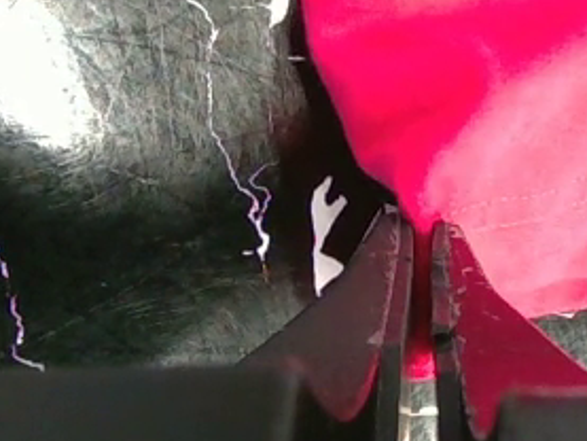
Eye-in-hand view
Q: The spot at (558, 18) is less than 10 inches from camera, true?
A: Yes
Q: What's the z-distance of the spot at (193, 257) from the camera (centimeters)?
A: Maybe 15.7 centimeters.
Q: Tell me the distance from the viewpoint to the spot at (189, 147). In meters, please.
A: Close to 0.153 meters.
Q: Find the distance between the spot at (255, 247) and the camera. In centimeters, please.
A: I'd say 16.3 centimeters.
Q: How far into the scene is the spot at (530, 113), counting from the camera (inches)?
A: About 6.3 inches from the camera.
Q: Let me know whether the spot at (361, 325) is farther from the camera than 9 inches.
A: No
